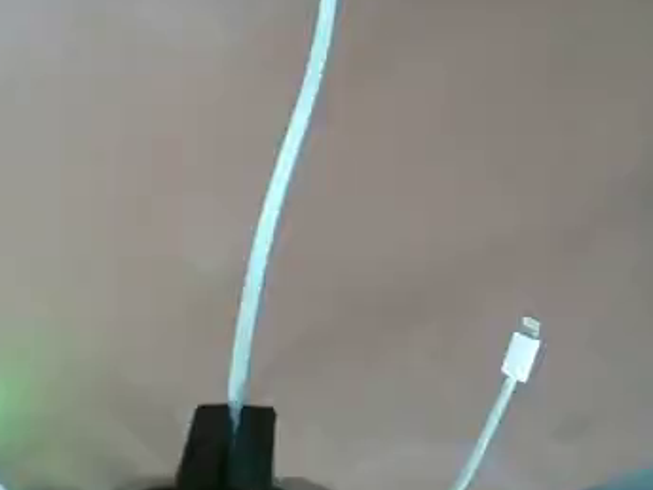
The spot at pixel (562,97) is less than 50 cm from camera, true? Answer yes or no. yes
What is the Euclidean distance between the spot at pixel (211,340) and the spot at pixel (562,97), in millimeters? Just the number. 253
